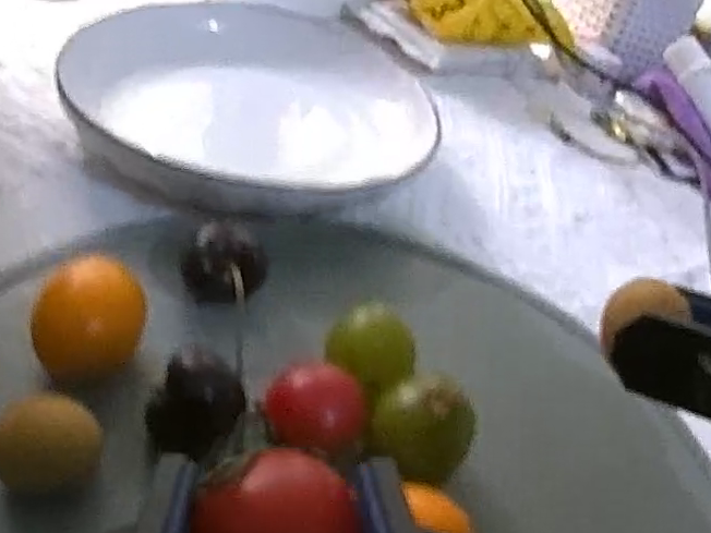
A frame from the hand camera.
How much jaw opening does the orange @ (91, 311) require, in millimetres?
33 mm.
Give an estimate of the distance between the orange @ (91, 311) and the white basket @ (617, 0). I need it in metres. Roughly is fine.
0.47 m.
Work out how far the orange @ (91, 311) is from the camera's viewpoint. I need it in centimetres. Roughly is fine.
17 cm.
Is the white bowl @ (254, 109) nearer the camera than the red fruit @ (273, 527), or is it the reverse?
The red fruit.
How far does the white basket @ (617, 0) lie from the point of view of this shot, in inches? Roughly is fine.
17 in.
